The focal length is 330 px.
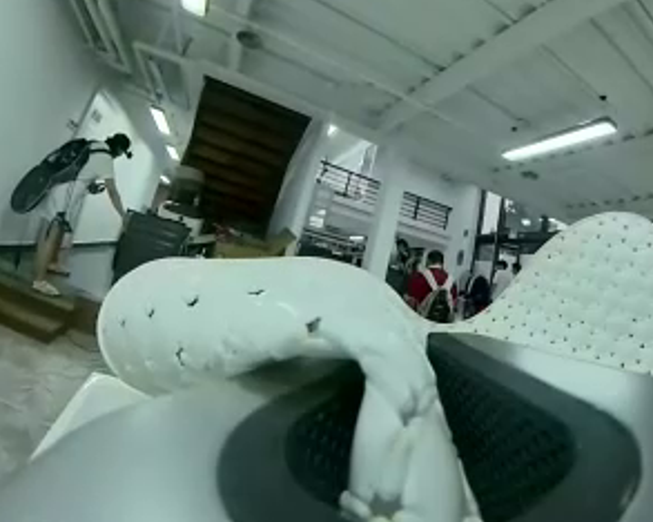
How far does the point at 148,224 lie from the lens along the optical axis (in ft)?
9.893

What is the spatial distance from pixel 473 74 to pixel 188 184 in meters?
3.371

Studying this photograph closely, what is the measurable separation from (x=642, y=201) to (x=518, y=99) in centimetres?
314.4

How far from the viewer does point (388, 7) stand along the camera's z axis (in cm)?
179.4

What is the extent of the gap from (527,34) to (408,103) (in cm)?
141.4

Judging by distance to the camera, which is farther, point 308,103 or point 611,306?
point 308,103

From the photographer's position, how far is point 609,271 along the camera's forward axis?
0.230 metres

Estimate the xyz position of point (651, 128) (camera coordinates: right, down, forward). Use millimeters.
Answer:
(2815, -1029, 1906)

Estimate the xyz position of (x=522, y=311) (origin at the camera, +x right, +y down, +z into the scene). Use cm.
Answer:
(17.9, 5.5, 28.5)

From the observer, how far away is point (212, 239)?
3.101 metres

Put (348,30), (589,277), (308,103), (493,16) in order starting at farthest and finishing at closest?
1. (308,103)
2. (348,30)
3. (493,16)
4. (589,277)

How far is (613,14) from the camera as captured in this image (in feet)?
3.641

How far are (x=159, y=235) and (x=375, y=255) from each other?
2.062 m

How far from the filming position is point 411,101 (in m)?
2.559

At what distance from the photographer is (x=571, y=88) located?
1883mm

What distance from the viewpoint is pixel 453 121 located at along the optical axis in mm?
2733

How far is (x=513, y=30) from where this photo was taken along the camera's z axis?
153.1 cm

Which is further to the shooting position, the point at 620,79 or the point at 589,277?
the point at 620,79

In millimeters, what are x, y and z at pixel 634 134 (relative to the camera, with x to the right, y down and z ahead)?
(2785, -1031, 2104)

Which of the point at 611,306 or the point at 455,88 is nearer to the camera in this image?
the point at 611,306

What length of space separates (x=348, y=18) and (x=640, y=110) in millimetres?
2508

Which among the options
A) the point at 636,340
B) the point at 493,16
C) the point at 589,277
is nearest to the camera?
the point at 636,340

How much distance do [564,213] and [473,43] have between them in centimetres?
369.0
